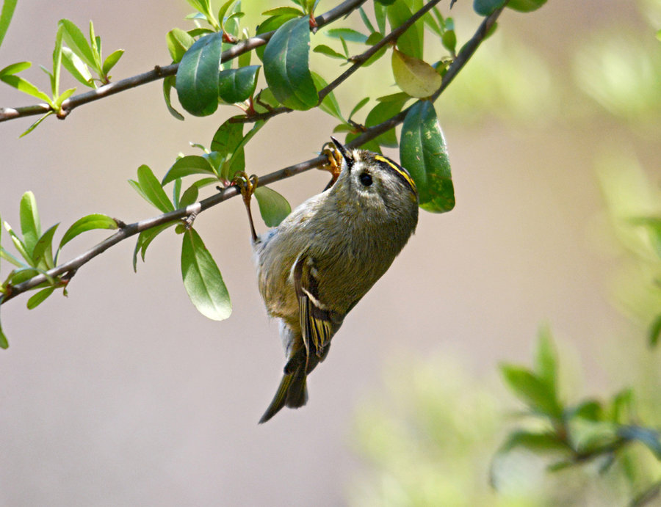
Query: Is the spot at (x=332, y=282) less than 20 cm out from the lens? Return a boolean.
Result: false
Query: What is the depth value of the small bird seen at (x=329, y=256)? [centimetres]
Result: 29.2
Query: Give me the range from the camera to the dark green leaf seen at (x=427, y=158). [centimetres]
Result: 22.6
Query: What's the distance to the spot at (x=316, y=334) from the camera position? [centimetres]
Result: 28.6
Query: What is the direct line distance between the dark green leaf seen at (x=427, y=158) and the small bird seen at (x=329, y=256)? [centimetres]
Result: 7.4
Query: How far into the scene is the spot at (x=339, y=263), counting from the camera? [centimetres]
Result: 29.2
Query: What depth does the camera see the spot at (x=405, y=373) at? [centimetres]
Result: 29.6
